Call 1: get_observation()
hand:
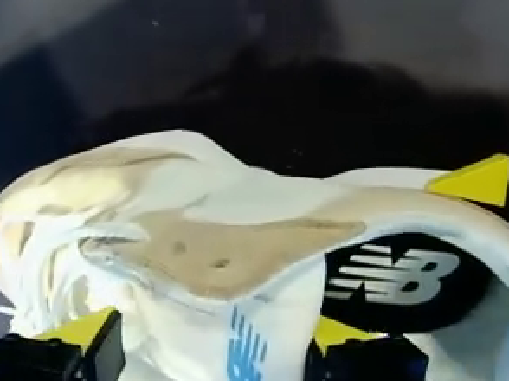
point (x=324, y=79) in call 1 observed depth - 0.177 m
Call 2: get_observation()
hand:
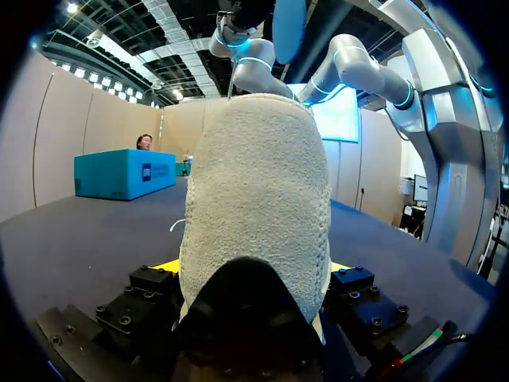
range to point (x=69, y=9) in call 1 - 0.190 m
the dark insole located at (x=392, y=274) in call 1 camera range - 0.147 m
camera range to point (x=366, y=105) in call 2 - 3.327 m
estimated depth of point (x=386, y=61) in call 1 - 0.170 m
